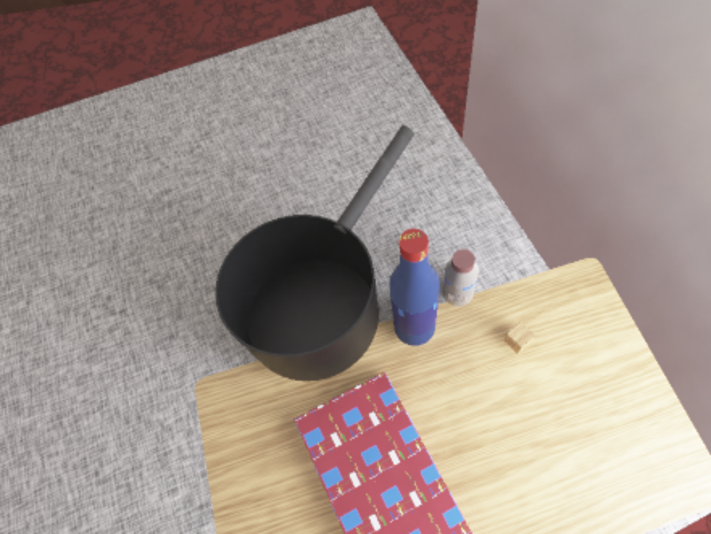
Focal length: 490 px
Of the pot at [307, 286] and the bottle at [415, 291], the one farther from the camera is the pot.
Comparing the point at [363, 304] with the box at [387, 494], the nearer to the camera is the box at [387, 494].
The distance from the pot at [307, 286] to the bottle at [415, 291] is 0.241 m.
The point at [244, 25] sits 2.410 m from the camera.
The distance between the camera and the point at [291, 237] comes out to 0.714 m.
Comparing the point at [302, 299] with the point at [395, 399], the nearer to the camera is the point at [395, 399].
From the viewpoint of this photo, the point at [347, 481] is 0.590 m away.
